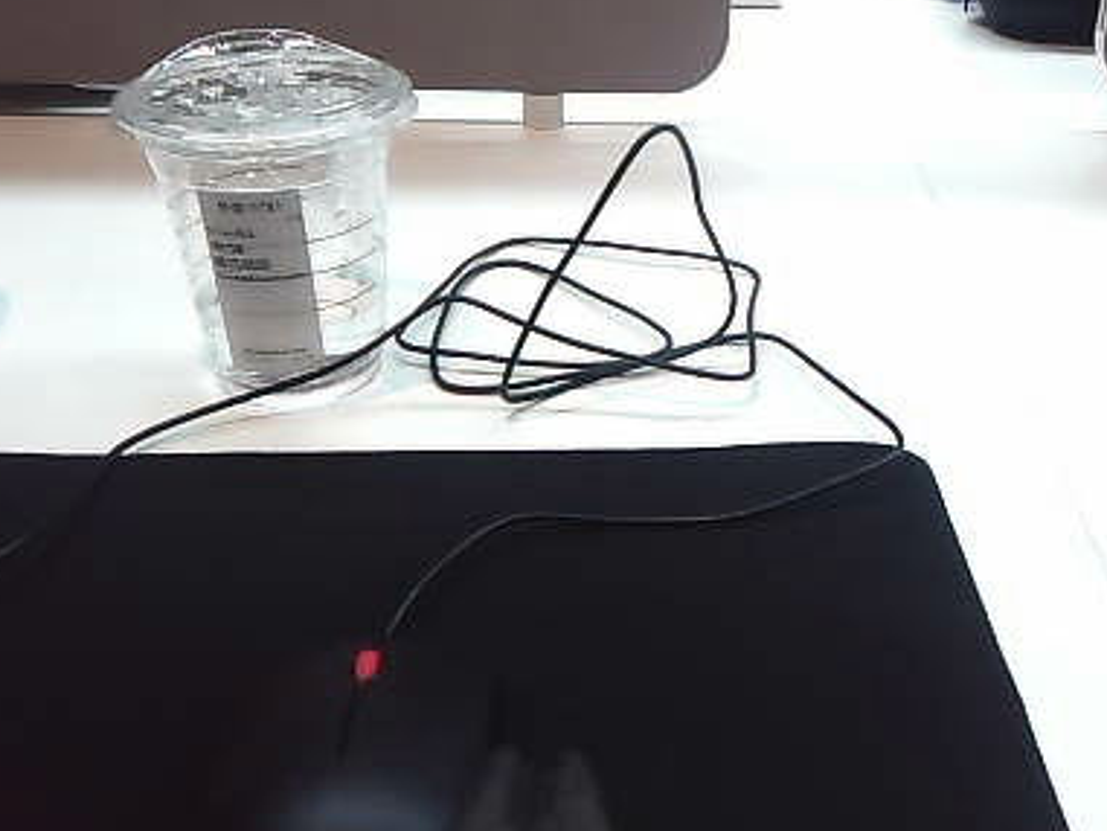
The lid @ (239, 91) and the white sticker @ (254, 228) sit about 4.8 cm from each other.
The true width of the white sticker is 3.1 cm.
